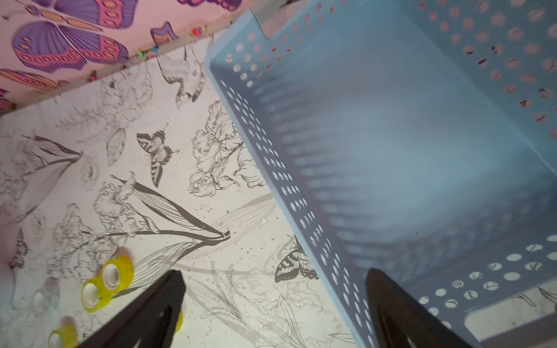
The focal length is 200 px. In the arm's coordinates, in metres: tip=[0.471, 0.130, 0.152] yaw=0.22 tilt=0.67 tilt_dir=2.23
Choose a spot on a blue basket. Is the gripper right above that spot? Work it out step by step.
Blue basket: at (399, 132)
Where the gripper would land: (312, 235)
Error right in the picture ≈ 0.093 m
Error up in the picture ≈ 0.104 m
Picture right, in the arm's axes = (cos(yaw), sin(yaw)) = (cos(0.22), sin(0.22)) = (0.976, 0.218)
Picture up, in the arm's axes = (-sin(yaw), cos(yaw)) = (-0.218, 0.976)
Move = error right × picture right + error up × picture up = 0.093 × (0.976, 0.218) + 0.104 × (-0.218, 0.976) = (0.068, 0.122) m
Goal = tip + move = (0.471, 0.130) + (0.068, 0.122) = (0.539, 0.252) m
Length of the move = √(0.068² + 0.122²) = 0.140 m
Lined up (within 0.02 m)? 0.140 ≥ 0.02, so no
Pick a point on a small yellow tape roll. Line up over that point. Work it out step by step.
Small yellow tape roll: at (117, 274)
Where the gripper would land: (312, 235)
Error right in the picture ≈ -0.302 m
Error up in the picture ≈ -0.073 m
Picture right, in the arm's axes = (cos(yaw), sin(yaw)) = (cos(0.22), sin(0.22)) = (0.976, 0.218)
Picture up, in the arm's axes = (-sin(yaw), cos(yaw)) = (-0.218, 0.976)
Move = error right × picture right + error up × picture up = -0.302 × (0.976, 0.218) + (-0.073) × (-0.218, 0.976) = (-0.279, -0.137) m
Goal = tip + move = (0.471, 0.130) + (-0.279, -0.137) = (0.192, -0.007) m
Length of the move = √((-0.279)² + (-0.137)²) = 0.311 m
Lined up before the move (within 0.02 m)? 0.311 ≥ 0.02, so no
